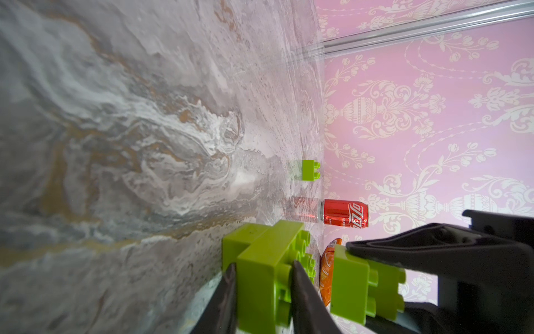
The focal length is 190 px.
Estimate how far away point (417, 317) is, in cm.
13.4
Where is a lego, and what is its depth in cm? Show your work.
Pixel: (310, 165)
Edge pixels: (311, 160), (311, 181)
Apparent size = 181 − 160 = 21 px
Physical size ≈ 3.1 cm
Distance = focal length × physical size / apparent size = 190 × 3.1 / 21 = 28.0 cm
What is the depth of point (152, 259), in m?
0.071
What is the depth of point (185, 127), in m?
0.085
